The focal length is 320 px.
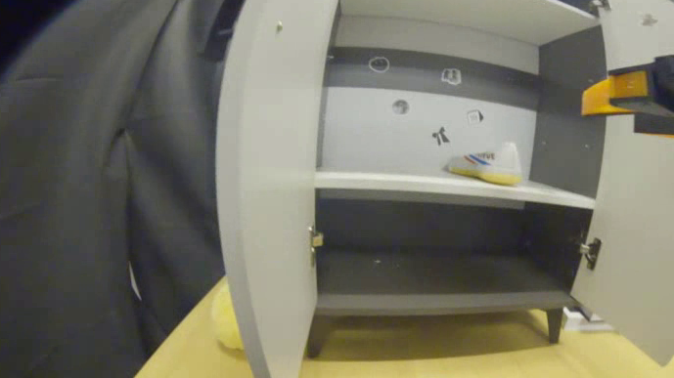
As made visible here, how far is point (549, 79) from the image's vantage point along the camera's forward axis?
1.721 feet

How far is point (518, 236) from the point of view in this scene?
607 millimetres

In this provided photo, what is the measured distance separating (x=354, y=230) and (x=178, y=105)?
1.788 ft

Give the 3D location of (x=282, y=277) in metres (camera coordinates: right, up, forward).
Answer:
(-0.050, -0.085, 0.261)

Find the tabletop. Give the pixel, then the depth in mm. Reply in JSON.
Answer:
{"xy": [368, 369], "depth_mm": 395}

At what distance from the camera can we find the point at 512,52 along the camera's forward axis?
22.19 inches

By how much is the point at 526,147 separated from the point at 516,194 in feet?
0.924

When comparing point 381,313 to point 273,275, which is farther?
point 381,313

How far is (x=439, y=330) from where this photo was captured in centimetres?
48.9

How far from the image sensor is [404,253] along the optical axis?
2.013 feet

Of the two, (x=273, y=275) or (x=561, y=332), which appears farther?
(x=561, y=332)

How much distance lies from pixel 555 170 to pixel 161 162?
84.9 centimetres

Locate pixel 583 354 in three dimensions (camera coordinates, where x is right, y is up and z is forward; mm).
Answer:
(439, -322, 355)

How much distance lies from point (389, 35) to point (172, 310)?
35.66 inches

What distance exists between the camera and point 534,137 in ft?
1.903

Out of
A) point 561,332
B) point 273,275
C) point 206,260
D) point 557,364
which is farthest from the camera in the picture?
point 206,260

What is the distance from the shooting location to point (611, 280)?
308 millimetres

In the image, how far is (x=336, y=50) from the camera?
60.5cm
